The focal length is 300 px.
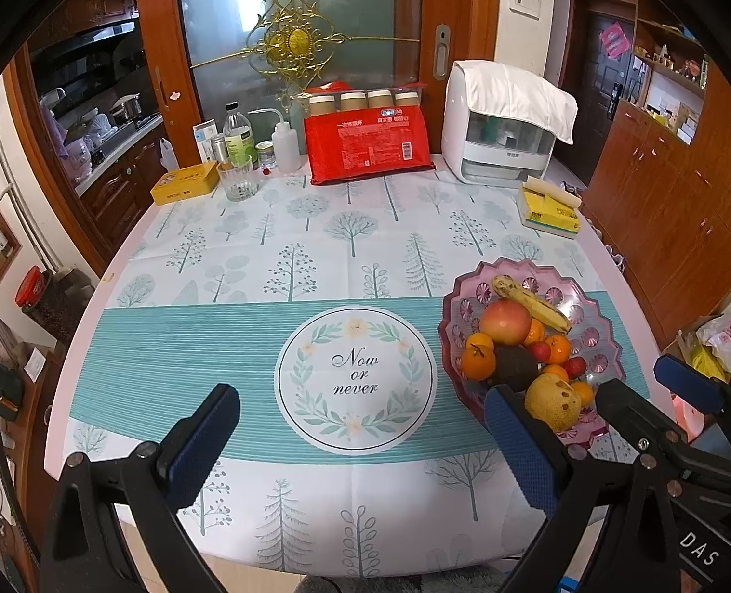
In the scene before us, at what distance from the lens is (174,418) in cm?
30.7

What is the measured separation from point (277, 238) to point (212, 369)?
262 millimetres

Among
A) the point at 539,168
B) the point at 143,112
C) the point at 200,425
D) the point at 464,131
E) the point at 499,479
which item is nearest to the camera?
the point at 200,425

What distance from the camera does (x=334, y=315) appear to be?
1.350 feet

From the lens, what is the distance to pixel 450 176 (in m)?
0.656

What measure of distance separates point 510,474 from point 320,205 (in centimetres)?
56.1

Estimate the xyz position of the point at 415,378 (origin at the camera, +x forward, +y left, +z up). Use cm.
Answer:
(35.3, -6.2, -10.1)

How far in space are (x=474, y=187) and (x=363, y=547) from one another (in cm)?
70.6

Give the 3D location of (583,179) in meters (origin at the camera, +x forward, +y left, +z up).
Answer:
(2.243, -2.224, 1.209)

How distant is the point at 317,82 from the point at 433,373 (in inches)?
28.39

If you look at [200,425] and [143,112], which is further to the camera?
[143,112]

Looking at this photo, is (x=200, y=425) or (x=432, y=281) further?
(x=432, y=281)

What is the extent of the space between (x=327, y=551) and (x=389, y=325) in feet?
0.983

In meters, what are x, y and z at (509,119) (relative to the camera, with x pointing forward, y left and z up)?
(0.469, -0.292, 0.359)

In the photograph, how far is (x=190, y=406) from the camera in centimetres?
32.1

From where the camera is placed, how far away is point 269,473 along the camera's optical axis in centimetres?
27.7

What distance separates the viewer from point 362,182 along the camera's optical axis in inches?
24.91

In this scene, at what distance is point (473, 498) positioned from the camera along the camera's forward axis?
0.844ft

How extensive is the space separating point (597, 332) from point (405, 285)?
30.4cm

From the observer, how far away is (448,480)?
274 mm

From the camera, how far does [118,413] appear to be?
298 millimetres

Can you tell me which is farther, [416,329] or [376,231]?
[376,231]

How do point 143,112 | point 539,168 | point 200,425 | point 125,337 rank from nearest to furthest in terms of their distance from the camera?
point 200,425
point 125,337
point 539,168
point 143,112
